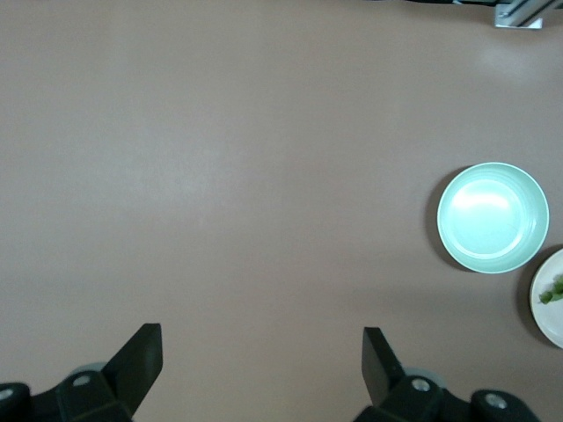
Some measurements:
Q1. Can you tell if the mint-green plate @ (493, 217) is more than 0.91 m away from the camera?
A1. No

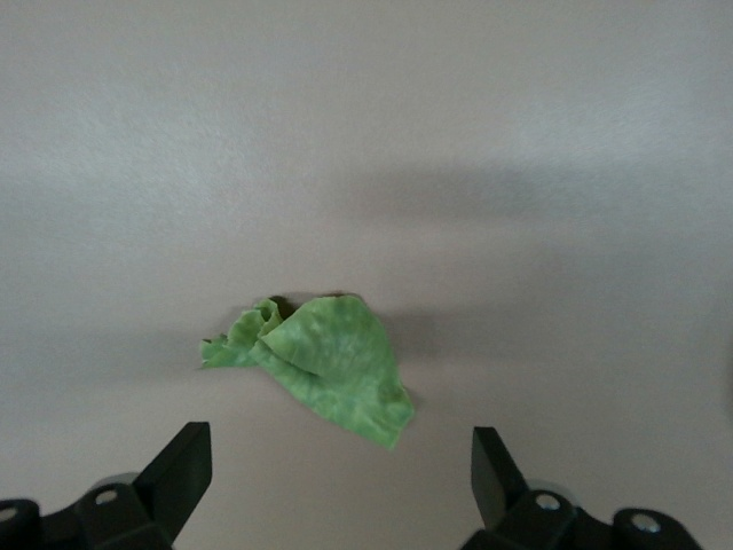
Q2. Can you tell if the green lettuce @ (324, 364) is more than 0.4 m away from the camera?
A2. No

